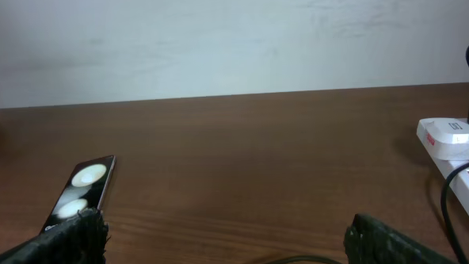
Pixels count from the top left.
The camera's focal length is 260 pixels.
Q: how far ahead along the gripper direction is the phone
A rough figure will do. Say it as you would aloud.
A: Twenty-four centimetres.
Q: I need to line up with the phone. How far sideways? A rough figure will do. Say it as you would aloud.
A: Left: twenty-two centimetres.
